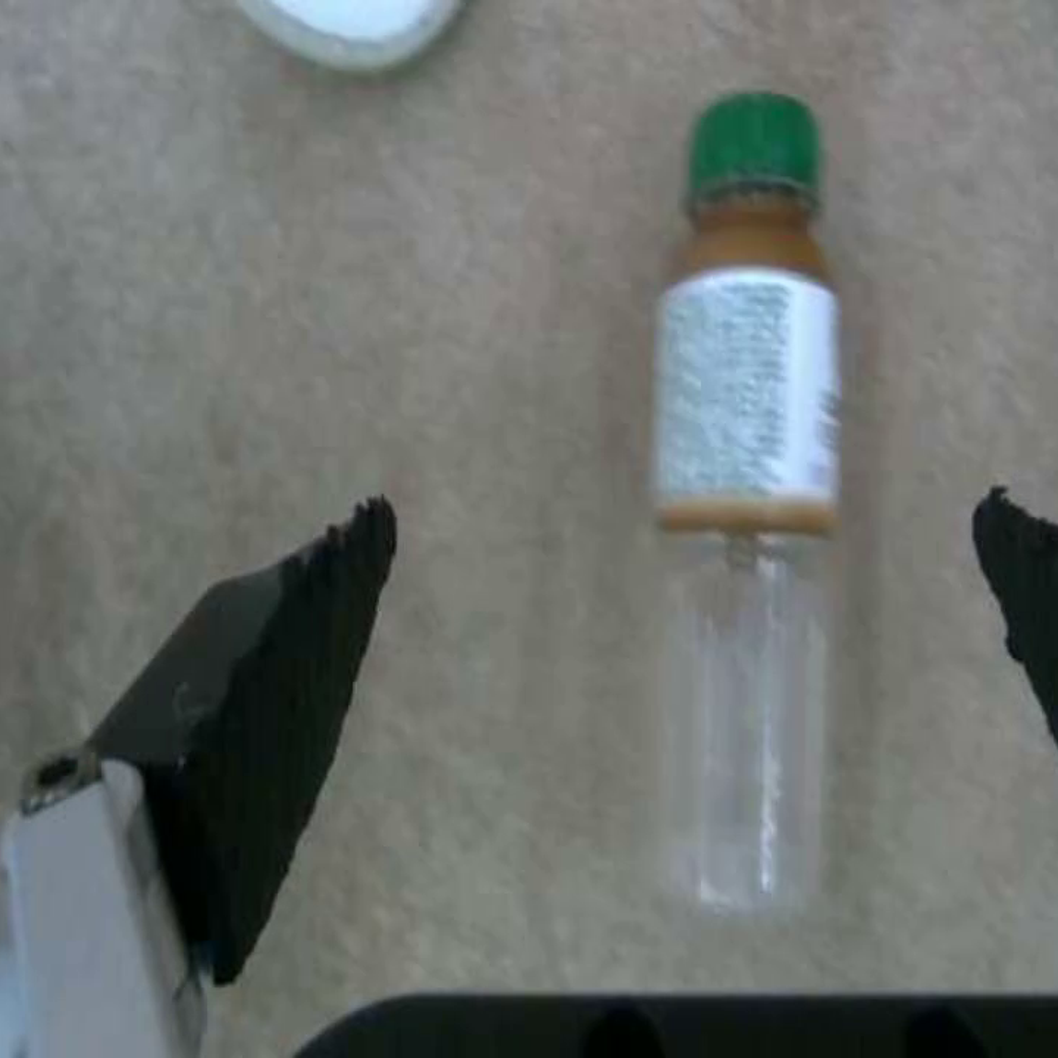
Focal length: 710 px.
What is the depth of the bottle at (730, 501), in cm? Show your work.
True size ≈ 5.1 cm
Opposite edges: (654, 500), (834, 503)
Apparent size = √((834 − 654)² + (503 − 500)²) = 180 px
Distance = focal length × true size ÷ apparent size = 710 × 5.1 ÷ 180 = 20.1 cm
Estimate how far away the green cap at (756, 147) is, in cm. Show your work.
True size ≈ 3.7 cm
Opposite edges: (691, 150), (817, 146)
Apparent size = √((817 − 691)² + (150 − 146)²) = 126 px
Distance = focal length × true size ÷ apparent size = 710 × 3.7 ÷ 126 = 20.8 cm
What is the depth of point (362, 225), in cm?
26.8
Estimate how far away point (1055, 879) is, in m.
0.223
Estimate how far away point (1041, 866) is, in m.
0.224
